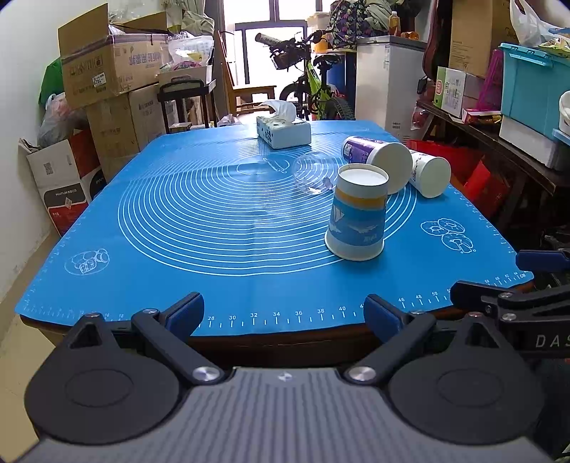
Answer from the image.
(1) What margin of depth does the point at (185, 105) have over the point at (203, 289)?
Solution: 94.6 cm.
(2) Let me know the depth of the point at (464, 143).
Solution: 107.8 cm.
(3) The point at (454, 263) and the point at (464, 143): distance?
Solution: 119.8 cm.
